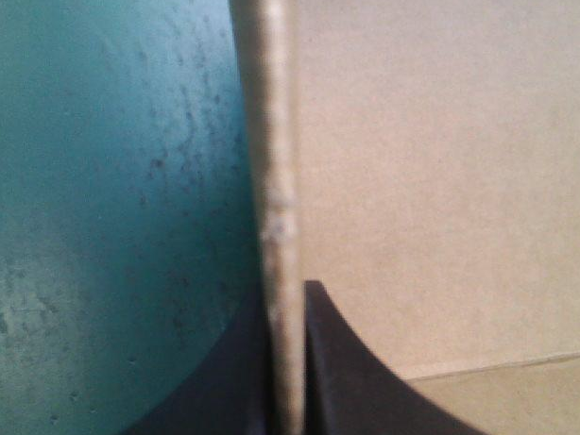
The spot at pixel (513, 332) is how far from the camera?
257 millimetres

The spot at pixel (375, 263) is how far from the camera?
245 millimetres

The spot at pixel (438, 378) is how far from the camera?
252 millimetres

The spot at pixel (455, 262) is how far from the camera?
250 millimetres

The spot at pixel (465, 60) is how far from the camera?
241 millimetres

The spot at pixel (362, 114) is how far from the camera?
239 millimetres

